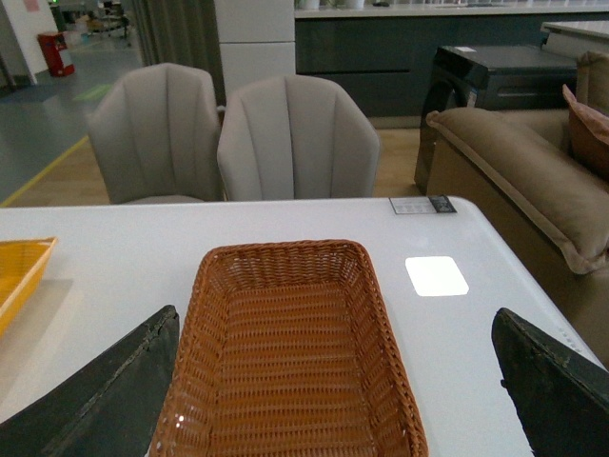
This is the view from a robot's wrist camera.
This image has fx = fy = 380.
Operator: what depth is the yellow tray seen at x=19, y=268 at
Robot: 630 mm
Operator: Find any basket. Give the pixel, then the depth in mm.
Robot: x=296, y=353, 481 mm
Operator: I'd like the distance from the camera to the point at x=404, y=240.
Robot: 728 mm
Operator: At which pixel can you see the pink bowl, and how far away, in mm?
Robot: pink bowl not visible
